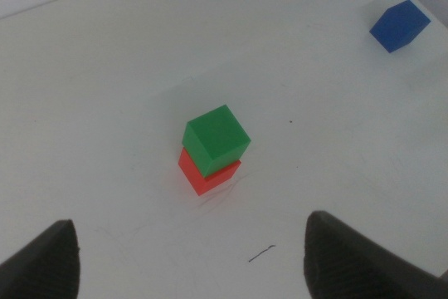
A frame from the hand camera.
The green cube @ [216, 140] has a width of 2.5 inches.
The distance between the lens and the green cube @ [216, 140] is 14.9 inches.
